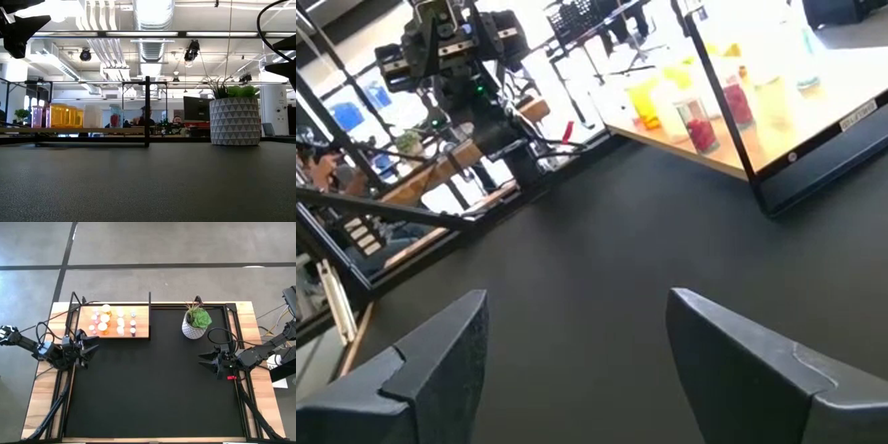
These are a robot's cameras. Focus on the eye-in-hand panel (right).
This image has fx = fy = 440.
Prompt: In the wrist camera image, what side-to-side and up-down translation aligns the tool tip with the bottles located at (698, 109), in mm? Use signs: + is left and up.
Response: [-150, +25]

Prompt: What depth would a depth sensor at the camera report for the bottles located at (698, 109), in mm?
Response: 469

